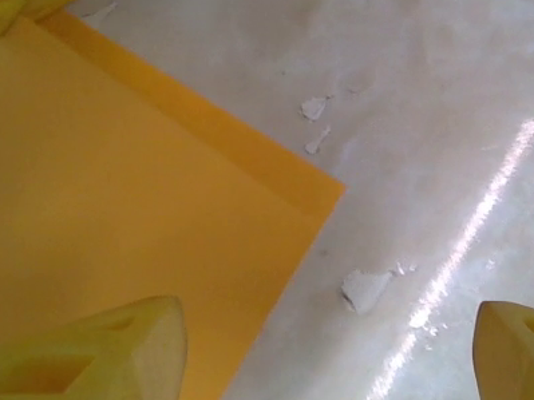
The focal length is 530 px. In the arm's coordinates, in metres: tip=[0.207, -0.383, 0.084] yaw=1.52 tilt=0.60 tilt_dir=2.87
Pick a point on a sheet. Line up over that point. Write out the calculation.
Sheet: at (54, 224)
Where the gripper would land: (297, 276)
Gap right in the picture ≈ -0.065 m
Gap up in the picture ≈ 0.017 m
Picture right, in the arm's axes = (cos(yaw), sin(yaw)) = (cos(1.52), sin(1.52)) = (0.051, 0.999)
Picture up, in the arm's axes = (-sin(yaw), cos(yaw)) = (-0.999, 0.051)
Move = gap right * picture right + gap up * picture up = -0.065 * (0.051, 0.999) + 0.017 * (-0.999, 0.051) = (-0.020, -0.064) m
New position = tip + move = (0.207, -0.383) + (-0.020, -0.064) = (0.187, -0.447) m
Length of the move = sqrt((-0.020)^2 + (-0.064)^2) = 0.067 m
Lined up to begin with (within 0.02 m)? 0.067 >= 0.02, so no
